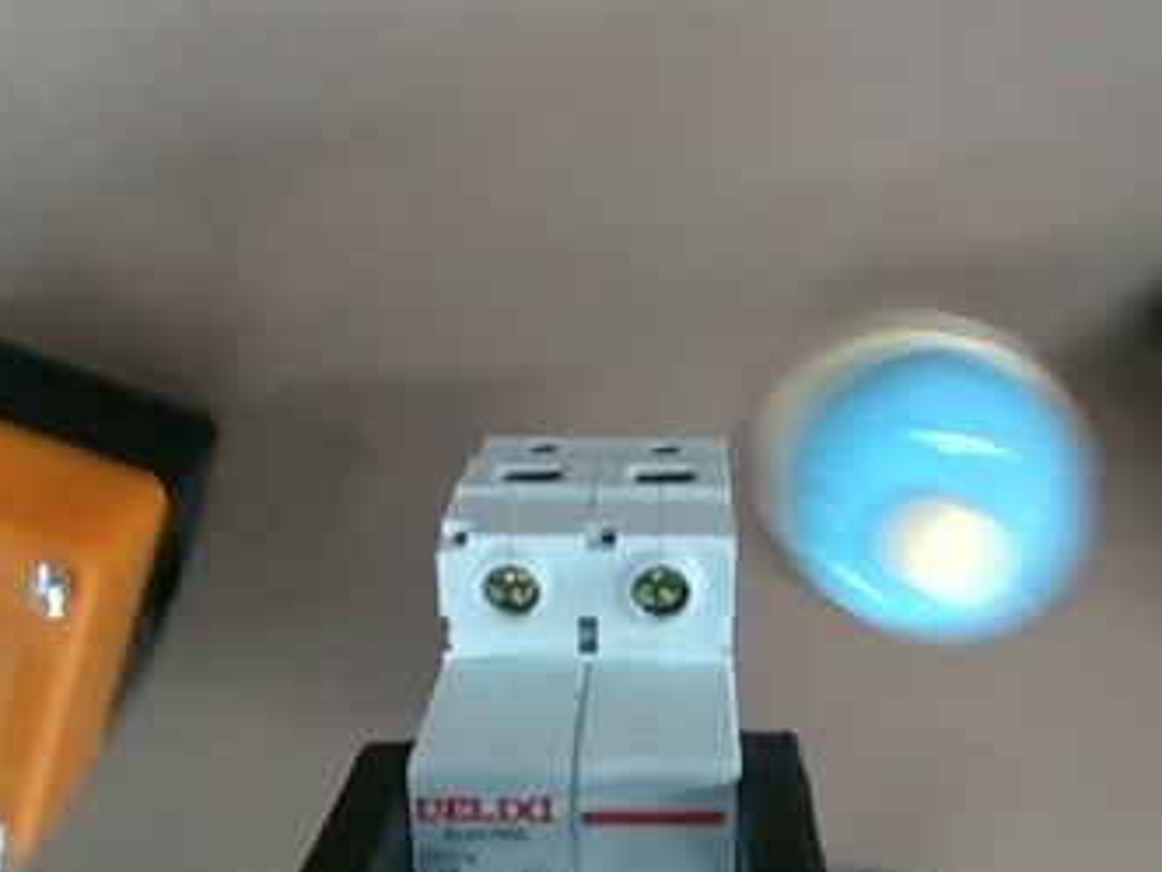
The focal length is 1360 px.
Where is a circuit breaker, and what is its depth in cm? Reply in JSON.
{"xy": [593, 695], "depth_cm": 15.6}
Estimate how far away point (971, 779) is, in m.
0.319
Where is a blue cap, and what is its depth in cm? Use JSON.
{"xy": [929, 471], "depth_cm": 25.0}
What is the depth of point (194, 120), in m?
0.274
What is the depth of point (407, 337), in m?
0.288
